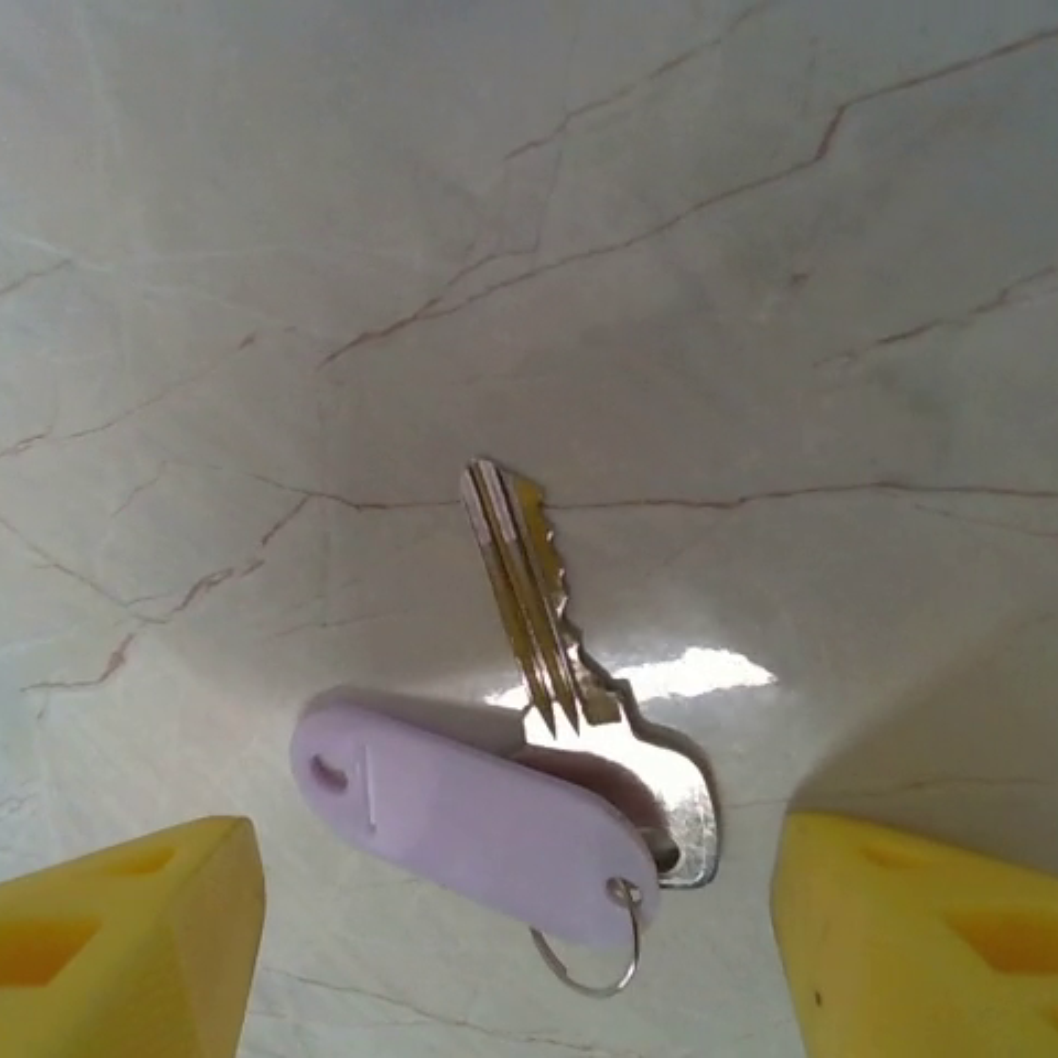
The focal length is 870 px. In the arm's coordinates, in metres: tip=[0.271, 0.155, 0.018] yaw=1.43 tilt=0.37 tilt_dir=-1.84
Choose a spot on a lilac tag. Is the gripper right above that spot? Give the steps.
Lilac tag: at (468, 805)
Going straight down, the gripper lands at: (540, 803)
Offset right in the image ~ -0.009 m
Offset up in the image ~ -0.002 m
Image right, in the arm's axes = (cos(yaw), sin(yaw)) = (cos(1.43), sin(1.43)) = (0.140, 0.990)
Image up, in the arm's axes = (-sin(yaw), cos(yaw)) = (-0.990, 0.140)
Move = offset right * image right + offset up * image up = -0.009 * (0.140, 0.990) + (-0.002) * (-0.990, 0.140) = (0.001, -0.009) m
New position = tip + move = (0.271, 0.155) + (0.001, -0.009) = (0.272, 0.146) m
Distance to move = sqrt(0.001**2 + (-0.009)**2) = 0.009 m
Lined up (within 0.02 m)? 0.009 < 0.02, so yes
